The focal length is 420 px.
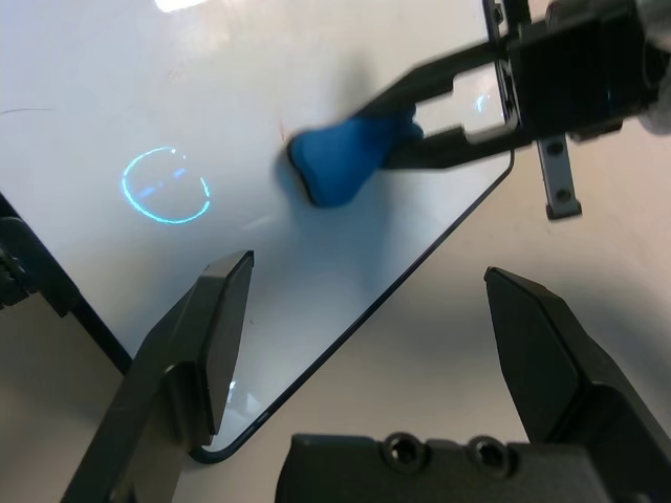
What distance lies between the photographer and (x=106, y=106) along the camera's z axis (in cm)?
14.5

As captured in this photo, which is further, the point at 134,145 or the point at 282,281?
the point at 282,281

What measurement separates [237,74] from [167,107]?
0.037 metres

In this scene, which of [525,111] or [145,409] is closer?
[145,409]

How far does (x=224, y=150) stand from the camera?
0.179m

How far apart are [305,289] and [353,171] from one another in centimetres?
6.7

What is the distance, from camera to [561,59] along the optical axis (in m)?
0.153

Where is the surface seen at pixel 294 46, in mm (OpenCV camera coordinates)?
(-20, -101, 200)

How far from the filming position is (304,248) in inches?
8.58

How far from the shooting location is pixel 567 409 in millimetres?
83

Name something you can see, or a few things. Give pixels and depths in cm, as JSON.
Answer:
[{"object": "eraser", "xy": [342, 158], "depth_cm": 20.7}]

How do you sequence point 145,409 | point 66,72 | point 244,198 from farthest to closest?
point 244,198 → point 66,72 → point 145,409

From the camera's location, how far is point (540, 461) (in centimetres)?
6.0

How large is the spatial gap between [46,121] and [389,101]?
0.143 metres

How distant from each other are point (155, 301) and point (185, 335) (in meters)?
0.091

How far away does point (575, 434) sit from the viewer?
85 millimetres

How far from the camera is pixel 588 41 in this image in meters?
0.148

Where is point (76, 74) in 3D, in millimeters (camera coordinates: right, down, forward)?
(-87, -60, 138)
